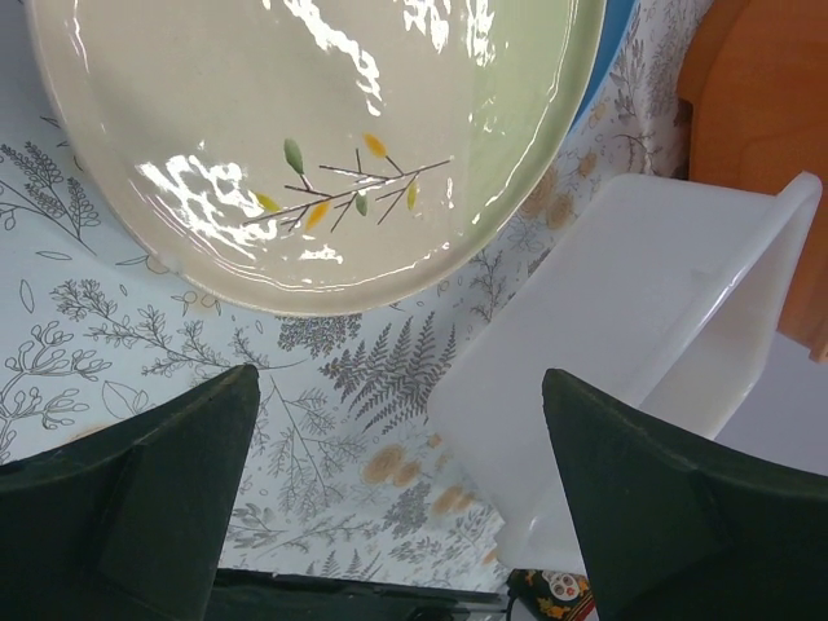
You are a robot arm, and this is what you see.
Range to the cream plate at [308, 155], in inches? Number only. 7.4
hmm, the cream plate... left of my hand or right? left
